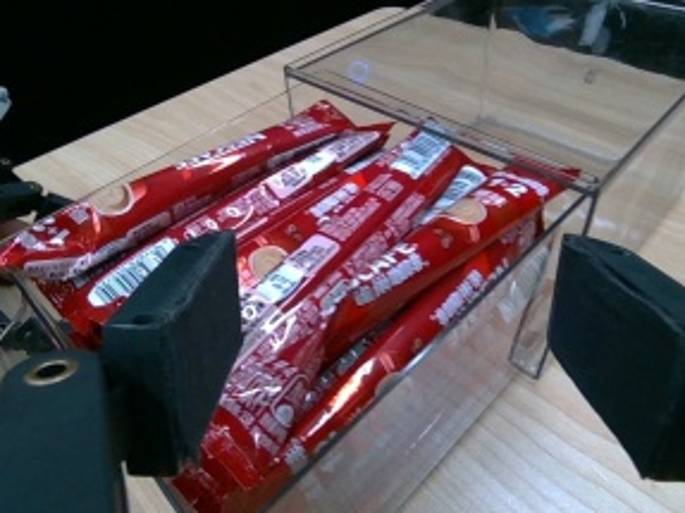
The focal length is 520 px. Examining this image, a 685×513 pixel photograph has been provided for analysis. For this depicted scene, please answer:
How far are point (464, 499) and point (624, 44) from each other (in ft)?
0.896

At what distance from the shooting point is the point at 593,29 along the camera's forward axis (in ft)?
1.024

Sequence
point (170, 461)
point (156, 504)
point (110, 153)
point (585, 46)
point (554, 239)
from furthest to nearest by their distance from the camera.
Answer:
1. point (110, 153)
2. point (585, 46)
3. point (156, 504)
4. point (554, 239)
5. point (170, 461)

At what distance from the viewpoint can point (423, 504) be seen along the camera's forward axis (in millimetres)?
205

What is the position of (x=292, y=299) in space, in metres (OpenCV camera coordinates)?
(-0.014, 0.012, 0.150)

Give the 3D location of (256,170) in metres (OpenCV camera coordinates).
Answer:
(-0.034, -0.034, 0.206)

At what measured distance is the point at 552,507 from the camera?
0.201 m

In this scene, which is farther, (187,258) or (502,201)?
(502,201)

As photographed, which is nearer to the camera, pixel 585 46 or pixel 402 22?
pixel 402 22

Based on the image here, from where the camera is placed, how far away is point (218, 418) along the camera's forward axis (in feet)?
0.404

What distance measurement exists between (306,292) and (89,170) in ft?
1.042

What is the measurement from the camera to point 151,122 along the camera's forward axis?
1.472 ft

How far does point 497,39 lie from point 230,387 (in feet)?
1.070

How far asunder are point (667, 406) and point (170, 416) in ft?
0.219

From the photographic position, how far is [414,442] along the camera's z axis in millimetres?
172

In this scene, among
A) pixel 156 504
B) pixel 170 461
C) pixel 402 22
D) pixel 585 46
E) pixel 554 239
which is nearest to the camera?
pixel 170 461

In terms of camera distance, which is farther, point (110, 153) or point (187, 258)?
point (110, 153)

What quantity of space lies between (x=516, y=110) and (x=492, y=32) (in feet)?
0.195

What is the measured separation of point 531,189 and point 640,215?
0.364 feet

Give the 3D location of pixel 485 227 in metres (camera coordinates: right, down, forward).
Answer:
(0.044, -0.009, 0.158)

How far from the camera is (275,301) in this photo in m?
0.148

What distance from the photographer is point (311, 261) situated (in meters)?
0.159

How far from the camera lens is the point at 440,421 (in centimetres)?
18.2
